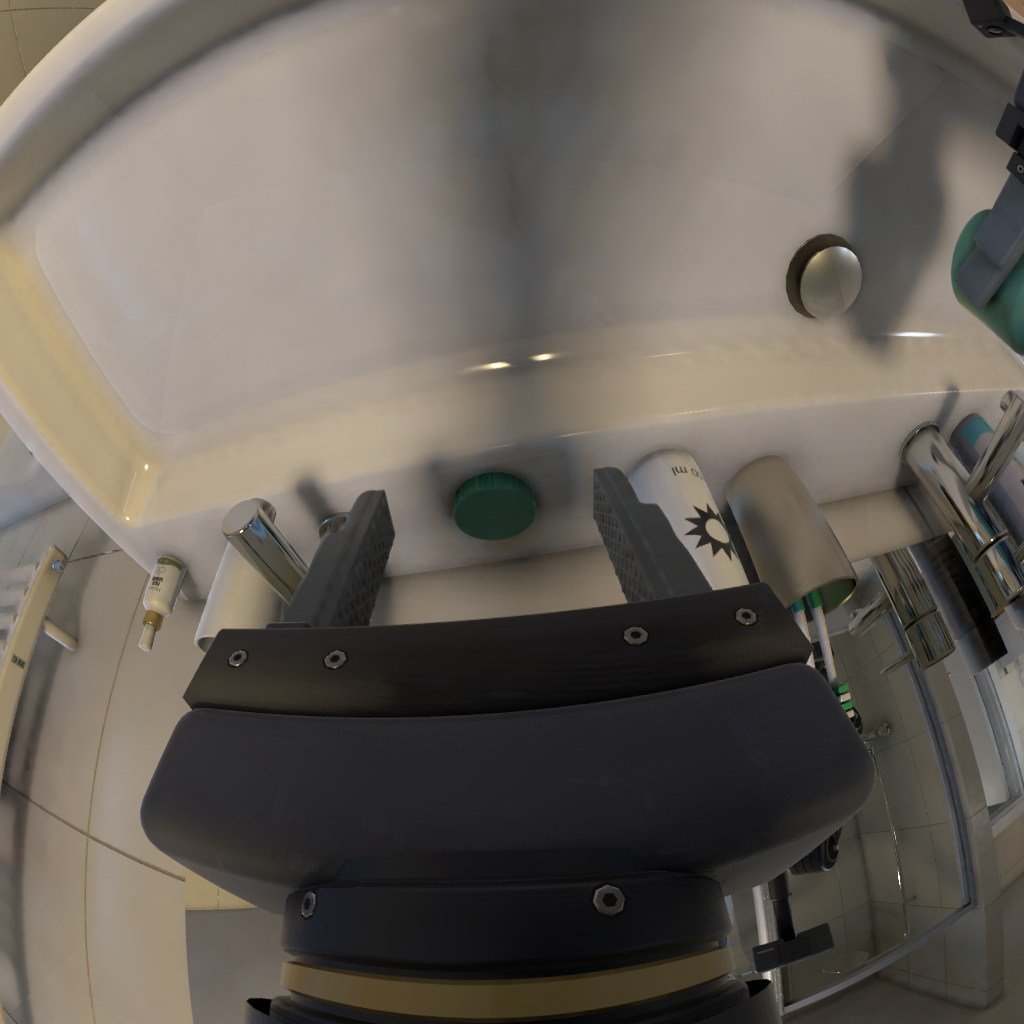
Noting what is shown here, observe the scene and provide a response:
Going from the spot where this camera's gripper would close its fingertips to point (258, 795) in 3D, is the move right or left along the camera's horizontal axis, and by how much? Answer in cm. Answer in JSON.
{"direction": "left", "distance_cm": 2.7}

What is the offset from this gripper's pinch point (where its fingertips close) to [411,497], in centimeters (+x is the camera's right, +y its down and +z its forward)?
(-6.4, -0.7, 15.2)

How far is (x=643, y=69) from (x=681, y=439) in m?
0.24

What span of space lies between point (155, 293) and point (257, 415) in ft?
0.43

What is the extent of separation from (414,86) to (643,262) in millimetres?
178

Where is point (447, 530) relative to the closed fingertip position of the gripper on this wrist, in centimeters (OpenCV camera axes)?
(-4.2, 1.8, 18.4)

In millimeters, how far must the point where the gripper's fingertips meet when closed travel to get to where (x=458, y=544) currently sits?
204

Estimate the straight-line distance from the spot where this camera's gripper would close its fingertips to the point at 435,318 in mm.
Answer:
174

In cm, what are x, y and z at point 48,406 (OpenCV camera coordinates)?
(-37.6, -8.6, 22.0)

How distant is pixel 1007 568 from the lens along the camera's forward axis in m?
0.19

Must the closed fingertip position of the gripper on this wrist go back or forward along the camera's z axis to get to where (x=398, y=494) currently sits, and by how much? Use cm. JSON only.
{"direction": "forward", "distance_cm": 14.8}

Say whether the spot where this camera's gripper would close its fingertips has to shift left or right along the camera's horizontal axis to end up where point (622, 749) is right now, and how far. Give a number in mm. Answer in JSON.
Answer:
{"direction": "right", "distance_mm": 22}

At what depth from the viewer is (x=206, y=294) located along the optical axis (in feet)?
0.77

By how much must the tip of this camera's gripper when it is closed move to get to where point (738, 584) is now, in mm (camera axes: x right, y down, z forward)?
(132, 43, 61)

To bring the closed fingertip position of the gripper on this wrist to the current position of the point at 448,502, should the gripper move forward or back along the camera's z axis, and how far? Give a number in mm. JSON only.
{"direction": "forward", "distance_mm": 159}

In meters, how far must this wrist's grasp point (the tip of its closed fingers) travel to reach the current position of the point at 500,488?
0.13

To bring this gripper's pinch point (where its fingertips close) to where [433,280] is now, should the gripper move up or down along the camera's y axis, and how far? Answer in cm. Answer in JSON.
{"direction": "up", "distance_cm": 14.2}

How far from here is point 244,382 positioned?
293 mm

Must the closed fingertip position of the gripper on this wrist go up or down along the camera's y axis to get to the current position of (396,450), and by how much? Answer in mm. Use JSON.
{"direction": "up", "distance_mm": 38}

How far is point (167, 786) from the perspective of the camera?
44 mm
